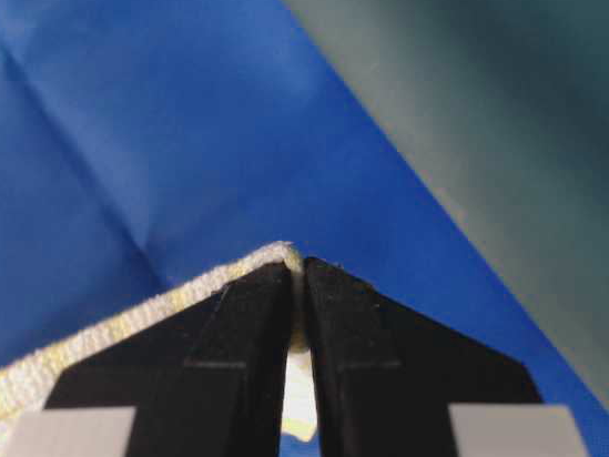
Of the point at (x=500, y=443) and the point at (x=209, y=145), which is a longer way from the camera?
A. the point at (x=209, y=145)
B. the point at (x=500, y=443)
A
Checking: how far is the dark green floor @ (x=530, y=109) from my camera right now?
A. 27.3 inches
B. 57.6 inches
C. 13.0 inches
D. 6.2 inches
C
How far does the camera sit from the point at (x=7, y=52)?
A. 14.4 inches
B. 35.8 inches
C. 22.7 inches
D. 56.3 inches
A
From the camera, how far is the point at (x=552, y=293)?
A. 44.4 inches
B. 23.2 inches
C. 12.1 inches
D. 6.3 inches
C
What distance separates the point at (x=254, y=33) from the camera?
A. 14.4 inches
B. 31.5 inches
A
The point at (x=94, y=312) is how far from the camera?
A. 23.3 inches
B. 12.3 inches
B
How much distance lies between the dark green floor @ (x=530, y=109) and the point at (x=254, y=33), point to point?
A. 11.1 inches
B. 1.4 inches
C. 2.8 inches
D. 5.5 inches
D
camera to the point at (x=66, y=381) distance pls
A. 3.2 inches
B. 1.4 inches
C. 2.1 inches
A
